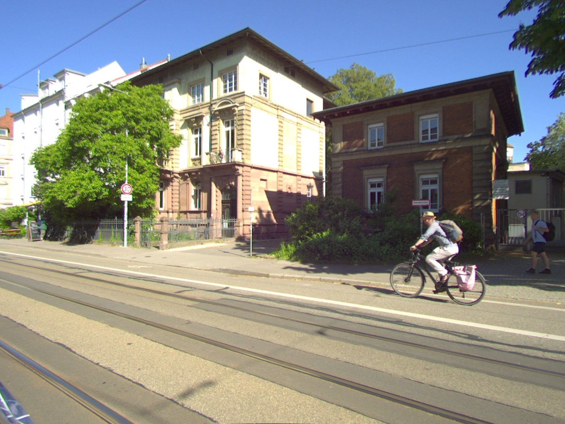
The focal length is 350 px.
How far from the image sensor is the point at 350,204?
52.6 ft

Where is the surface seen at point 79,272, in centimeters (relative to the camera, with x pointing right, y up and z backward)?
(-648, -188, -1110)

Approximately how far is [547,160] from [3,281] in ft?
225

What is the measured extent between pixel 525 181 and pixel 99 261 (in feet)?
97.3

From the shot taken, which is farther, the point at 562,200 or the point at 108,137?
the point at 562,200

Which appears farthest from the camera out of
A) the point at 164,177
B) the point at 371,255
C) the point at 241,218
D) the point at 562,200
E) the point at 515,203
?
the point at 562,200

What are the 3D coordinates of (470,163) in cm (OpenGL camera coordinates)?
(831, 207, -1581)

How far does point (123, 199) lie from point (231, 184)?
22.1 feet

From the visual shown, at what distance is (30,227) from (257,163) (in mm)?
17478

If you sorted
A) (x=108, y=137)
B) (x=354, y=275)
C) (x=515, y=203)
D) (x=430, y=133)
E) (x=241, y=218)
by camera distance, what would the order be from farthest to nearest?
(x=515, y=203), (x=241, y=218), (x=108, y=137), (x=430, y=133), (x=354, y=275)

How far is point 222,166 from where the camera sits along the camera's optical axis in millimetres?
22592

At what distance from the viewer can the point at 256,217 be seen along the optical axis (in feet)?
77.5

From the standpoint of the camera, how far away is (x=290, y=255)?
1352cm

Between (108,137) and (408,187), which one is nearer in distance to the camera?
(408,187)

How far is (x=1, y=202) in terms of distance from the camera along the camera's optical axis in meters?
60.4

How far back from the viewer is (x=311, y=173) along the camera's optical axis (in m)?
29.6

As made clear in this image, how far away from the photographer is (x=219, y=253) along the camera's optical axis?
17477 millimetres

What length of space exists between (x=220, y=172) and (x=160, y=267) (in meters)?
10.7

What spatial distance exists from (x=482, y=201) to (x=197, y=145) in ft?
61.3

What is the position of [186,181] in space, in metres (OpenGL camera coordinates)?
(-7.22, 2.21, -26.22)

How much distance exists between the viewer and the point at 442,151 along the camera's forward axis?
16467mm

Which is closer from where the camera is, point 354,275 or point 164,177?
point 354,275

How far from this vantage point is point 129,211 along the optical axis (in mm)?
22432
